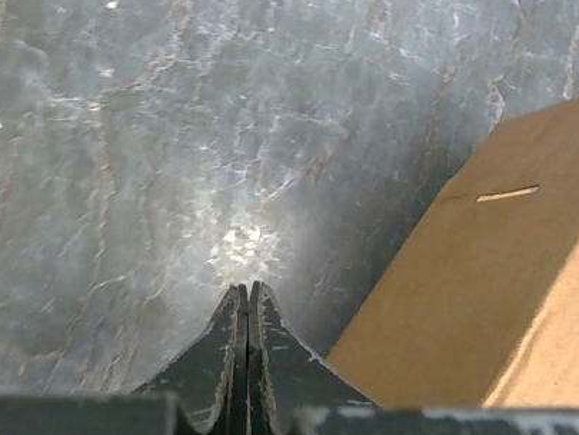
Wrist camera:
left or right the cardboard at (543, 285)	right
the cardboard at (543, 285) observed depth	138mm
